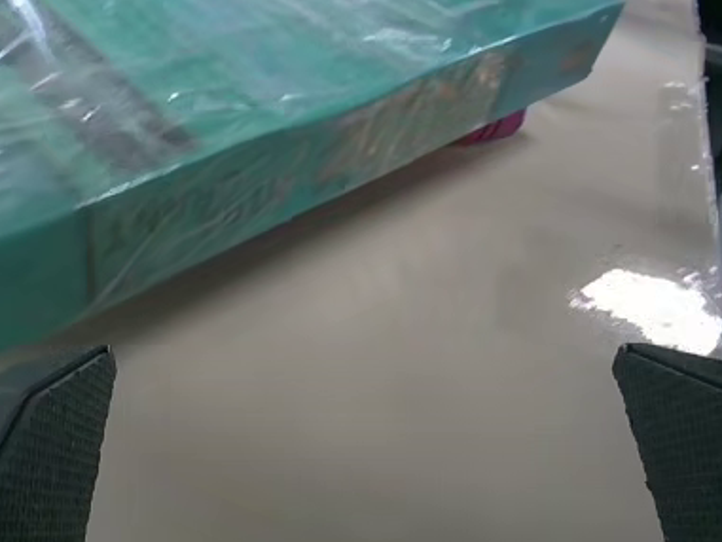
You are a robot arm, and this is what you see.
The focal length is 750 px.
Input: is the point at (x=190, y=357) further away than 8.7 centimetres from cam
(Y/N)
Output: Y.
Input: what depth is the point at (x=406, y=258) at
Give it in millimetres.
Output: Approximately 225 millimetres.
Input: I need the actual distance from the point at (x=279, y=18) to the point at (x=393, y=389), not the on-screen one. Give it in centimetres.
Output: Approximately 10.6 centimetres.
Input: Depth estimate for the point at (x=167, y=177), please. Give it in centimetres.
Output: Approximately 15.4 centimetres.
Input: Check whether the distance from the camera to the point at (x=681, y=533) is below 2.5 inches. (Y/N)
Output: N.
